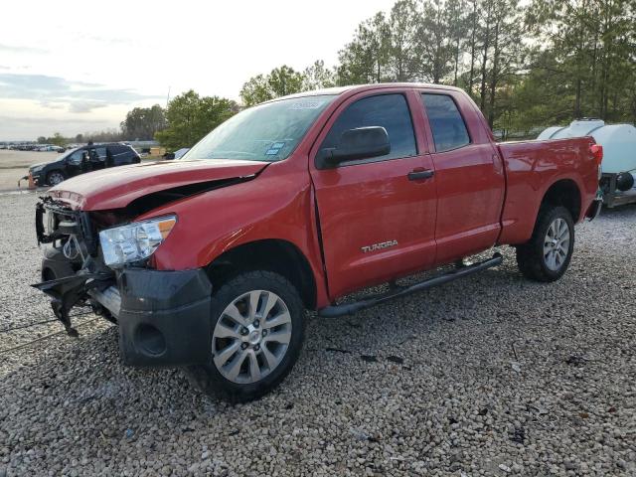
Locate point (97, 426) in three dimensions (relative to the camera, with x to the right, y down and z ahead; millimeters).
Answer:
(-1276, 1091, 2834)

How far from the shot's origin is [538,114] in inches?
1133

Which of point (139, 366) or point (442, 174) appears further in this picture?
point (442, 174)

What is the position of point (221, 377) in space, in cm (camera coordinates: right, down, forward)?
(-56, 80, 284)

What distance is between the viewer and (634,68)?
67.9ft

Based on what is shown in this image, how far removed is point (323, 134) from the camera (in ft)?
10.8

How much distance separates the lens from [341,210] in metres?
3.24

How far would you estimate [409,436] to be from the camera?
8.69 feet

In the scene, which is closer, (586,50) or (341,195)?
(341,195)

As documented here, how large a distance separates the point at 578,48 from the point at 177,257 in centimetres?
2556

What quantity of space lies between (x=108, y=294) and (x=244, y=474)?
1318mm

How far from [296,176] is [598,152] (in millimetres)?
3874

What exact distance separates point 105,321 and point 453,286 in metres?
3.45

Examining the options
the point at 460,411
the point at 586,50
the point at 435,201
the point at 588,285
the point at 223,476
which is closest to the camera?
the point at 223,476

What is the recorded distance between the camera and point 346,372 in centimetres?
337

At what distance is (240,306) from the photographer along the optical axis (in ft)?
9.55

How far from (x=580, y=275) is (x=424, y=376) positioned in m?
3.12

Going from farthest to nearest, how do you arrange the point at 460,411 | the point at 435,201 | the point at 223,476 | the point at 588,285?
the point at 588,285 → the point at 435,201 → the point at 460,411 → the point at 223,476

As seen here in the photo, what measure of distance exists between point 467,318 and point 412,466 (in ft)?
6.84

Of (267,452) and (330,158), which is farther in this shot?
(330,158)

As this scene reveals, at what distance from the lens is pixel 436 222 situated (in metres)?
3.90

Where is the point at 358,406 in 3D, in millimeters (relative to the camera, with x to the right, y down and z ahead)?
(243, 1015, 2947)

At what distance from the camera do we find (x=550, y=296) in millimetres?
4754
